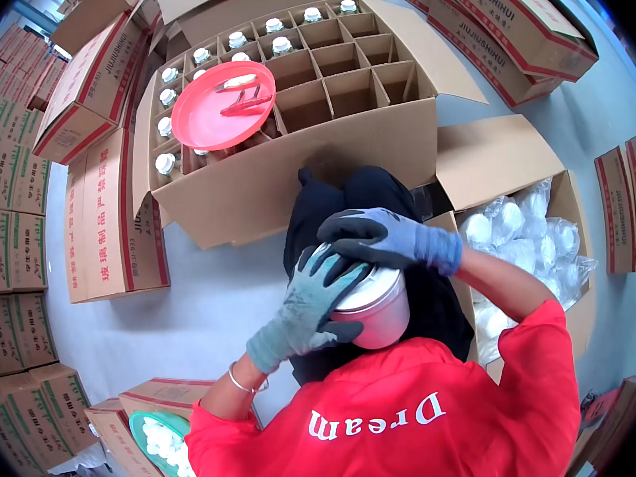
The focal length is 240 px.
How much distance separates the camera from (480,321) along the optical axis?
0.519m

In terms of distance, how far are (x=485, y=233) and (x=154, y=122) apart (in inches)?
36.30

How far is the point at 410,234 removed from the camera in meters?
0.268

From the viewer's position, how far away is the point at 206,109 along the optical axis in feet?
1.468

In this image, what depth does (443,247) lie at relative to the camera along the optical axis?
259mm

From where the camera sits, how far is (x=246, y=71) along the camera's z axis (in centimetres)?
43.1

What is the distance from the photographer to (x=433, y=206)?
644mm

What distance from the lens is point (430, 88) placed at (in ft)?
1.358

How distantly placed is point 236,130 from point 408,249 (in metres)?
0.388

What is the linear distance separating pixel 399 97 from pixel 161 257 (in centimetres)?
105.1

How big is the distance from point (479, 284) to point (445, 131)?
0.490m

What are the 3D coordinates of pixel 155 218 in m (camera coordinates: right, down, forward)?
(-0.690, -0.083, 0.872)

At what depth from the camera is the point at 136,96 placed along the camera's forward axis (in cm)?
77.7

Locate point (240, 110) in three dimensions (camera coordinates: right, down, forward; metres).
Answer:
(-0.154, -0.260, 0.426)

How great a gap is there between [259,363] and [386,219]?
9.09 inches

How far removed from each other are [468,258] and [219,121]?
0.506 meters

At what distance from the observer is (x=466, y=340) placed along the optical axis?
0.398 m

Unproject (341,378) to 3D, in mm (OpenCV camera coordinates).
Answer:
(43, 243, 372)
